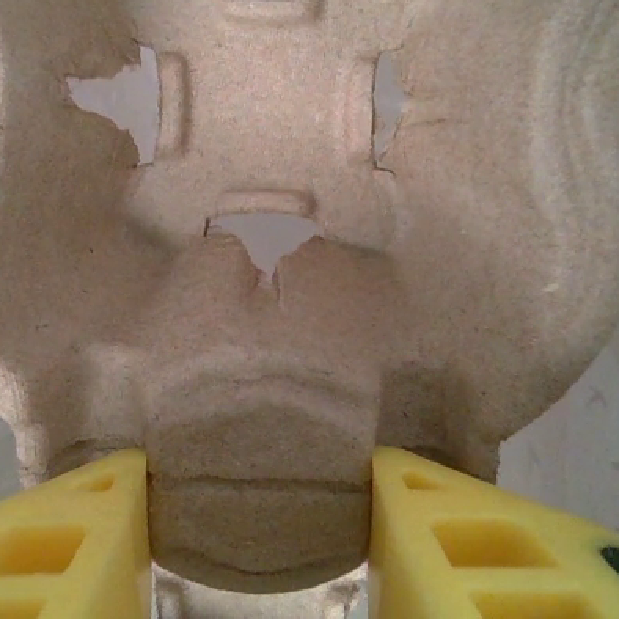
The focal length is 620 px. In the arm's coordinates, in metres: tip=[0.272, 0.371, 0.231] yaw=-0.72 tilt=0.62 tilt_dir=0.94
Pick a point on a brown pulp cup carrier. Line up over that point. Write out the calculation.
Brown pulp cup carrier: pixel (256, 148)
Where the gripper would land: (260, 482)
Offset right in the picture ≈ 0.000 m
Offset up in the picture ≈ 0.052 m
Picture right, in the arm's axes = (cos(yaw), sin(yaw)) = (cos(-0.72), sin(-0.72)) = (0.752, -0.659)
Picture up, in the arm's axes = (-sin(yaw), cos(yaw)) = (0.659, 0.752)
Move = offset right * picture right + offset up * picture up = 0.000 * (0.752, -0.659) + 0.052 * (0.659, 0.752) = (0.034, 0.039) m
New position = tip + move = (0.272, 0.371) + (0.034, 0.039) = (0.306, 0.410) m
Length of the move = sqrt(0.034^2 + 0.039^2) = 0.052 m
Lined up already (within 0.02 m)? 0.052 >= 0.02, so no
